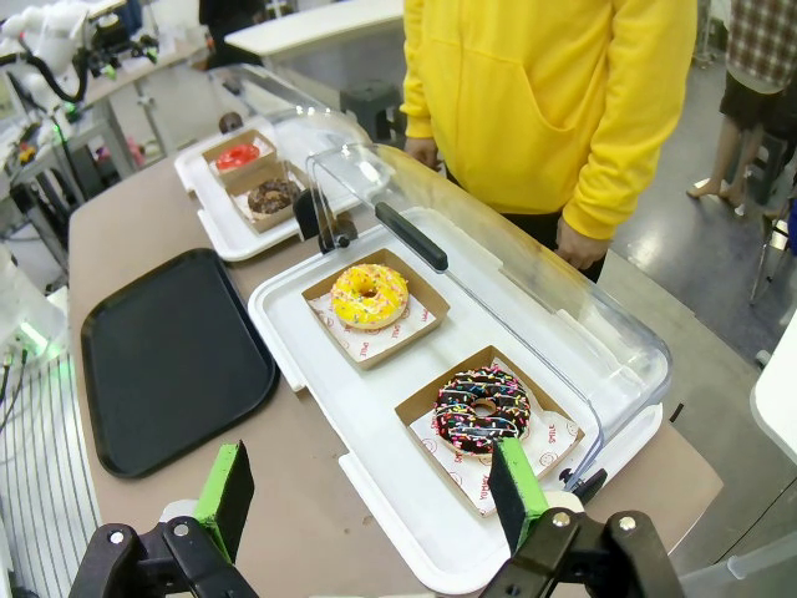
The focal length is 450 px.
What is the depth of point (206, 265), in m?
0.70
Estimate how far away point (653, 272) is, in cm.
163.8
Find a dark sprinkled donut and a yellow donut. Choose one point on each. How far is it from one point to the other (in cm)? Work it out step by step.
Dark sprinkled donut: pixel (488, 386), depth: about 45.8 cm
Yellow donut: pixel (369, 293), depth: about 57.4 cm
Offset across the image: about 16.4 cm
Depth offset = 57.4 - 45.8 = 11.6 cm
Straight-line distance = sqrt(offset across the image^2 + depth offset^2) = sqrt(16.4^2 + 11.6^2) = 20.1 cm
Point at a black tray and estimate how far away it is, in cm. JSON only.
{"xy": [178, 364], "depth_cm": 58.3}
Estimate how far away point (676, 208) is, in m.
1.84
